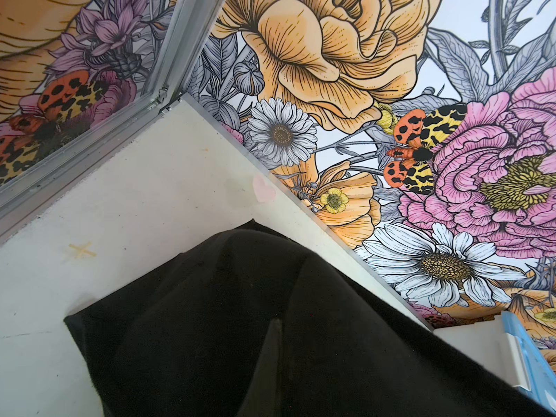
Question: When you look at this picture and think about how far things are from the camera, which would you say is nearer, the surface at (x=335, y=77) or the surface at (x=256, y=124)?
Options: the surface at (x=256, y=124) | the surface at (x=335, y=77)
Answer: the surface at (x=335, y=77)

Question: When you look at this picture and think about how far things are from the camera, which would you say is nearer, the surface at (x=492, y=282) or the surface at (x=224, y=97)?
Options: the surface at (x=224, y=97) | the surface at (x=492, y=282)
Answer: the surface at (x=224, y=97)

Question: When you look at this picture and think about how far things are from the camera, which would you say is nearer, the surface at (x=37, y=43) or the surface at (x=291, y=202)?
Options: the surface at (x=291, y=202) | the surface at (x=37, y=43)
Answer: the surface at (x=37, y=43)

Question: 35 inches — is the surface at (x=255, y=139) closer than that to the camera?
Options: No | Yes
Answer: Yes

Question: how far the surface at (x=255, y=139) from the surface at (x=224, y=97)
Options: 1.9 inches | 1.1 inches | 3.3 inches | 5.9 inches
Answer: 3.3 inches

